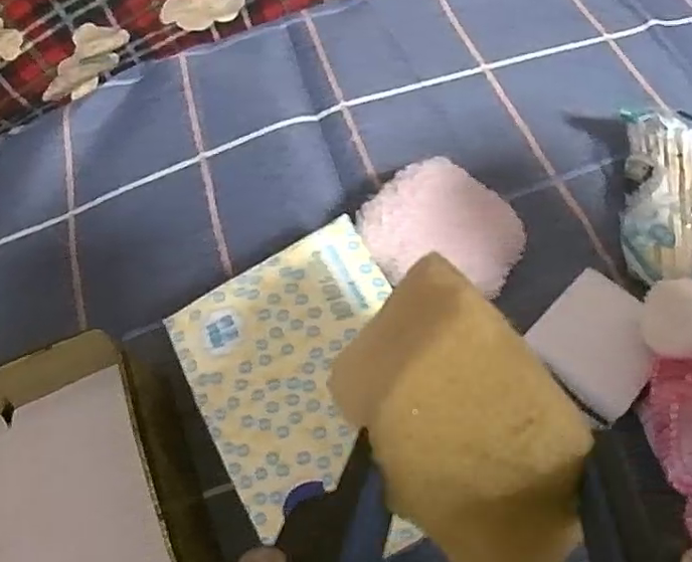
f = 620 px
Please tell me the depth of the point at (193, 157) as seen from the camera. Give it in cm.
Roughly 35.7 centimeters from the viewpoint.

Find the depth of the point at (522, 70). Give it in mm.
Approximately 353 millimeters.

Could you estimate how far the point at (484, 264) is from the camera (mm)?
Roughly 267 millimeters from the viewpoint.

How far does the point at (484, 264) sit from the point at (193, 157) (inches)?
It's about 7.5 inches.

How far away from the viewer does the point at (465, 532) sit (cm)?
The camera is 10.9 centimeters from the point at (465, 532).

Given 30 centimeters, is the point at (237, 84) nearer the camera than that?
No

